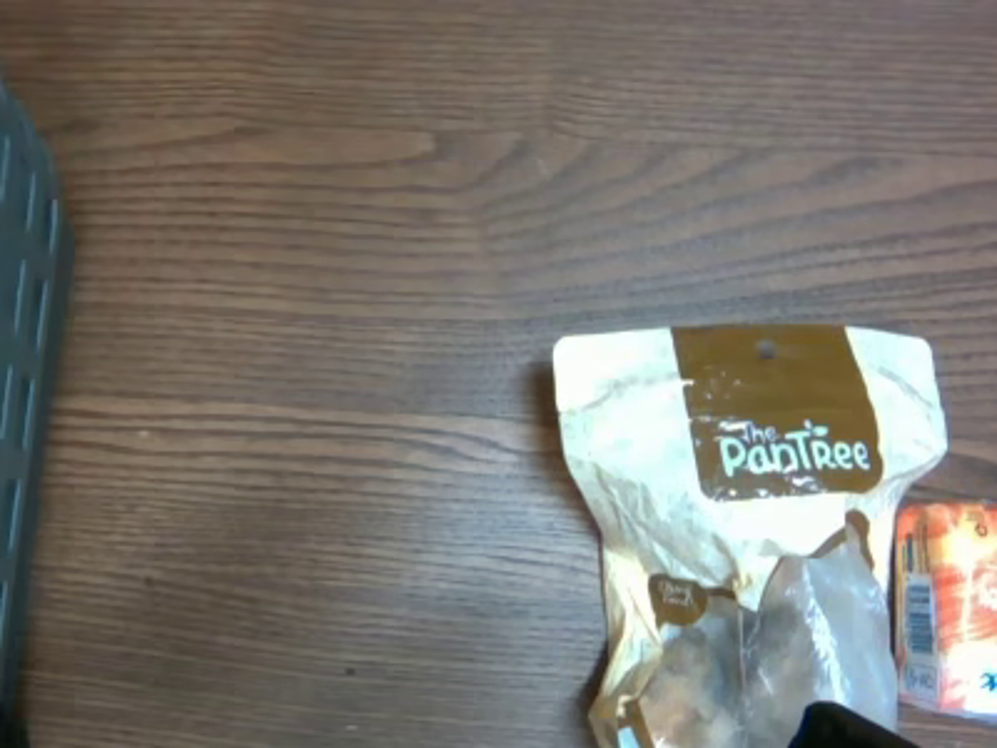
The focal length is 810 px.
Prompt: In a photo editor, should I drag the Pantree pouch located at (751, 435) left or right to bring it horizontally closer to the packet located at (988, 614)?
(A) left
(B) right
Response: B

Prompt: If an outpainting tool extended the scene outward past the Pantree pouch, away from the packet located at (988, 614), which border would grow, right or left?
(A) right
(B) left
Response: B

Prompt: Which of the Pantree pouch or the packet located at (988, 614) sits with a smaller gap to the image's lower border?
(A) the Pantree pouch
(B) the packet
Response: B

